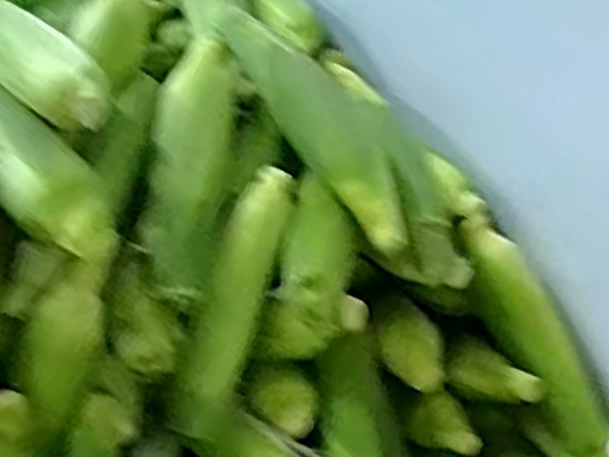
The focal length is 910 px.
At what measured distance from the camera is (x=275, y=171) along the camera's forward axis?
0.732m

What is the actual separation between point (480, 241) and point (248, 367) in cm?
21.7

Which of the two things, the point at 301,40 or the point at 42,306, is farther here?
the point at 301,40

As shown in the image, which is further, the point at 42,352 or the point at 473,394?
the point at 473,394

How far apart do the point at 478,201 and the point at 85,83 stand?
33.7 cm

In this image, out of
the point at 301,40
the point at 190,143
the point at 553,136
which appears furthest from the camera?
the point at 553,136

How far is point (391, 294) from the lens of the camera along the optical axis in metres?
0.813

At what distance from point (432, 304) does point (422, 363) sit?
0.088m

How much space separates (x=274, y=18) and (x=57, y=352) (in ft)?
1.212

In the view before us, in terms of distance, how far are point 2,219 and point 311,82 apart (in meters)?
0.263

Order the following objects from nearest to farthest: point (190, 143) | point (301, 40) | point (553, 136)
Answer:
1. point (190, 143)
2. point (301, 40)
3. point (553, 136)

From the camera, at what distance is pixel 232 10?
813mm

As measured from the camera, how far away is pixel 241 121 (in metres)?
0.748

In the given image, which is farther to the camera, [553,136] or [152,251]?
[553,136]

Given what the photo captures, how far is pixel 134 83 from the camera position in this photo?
0.744 meters

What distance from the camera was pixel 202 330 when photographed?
672mm

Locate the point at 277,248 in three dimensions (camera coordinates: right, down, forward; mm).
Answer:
(-21, 15, 694)

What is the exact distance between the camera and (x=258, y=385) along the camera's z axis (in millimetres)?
709

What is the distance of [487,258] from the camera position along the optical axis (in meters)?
0.751

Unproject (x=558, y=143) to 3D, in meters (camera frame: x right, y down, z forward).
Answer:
(0.641, -0.216, 2.275)

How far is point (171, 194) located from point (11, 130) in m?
0.118

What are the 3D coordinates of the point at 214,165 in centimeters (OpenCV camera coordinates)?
(-6.8, -4.8, 70.5)

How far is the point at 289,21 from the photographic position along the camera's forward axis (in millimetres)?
850
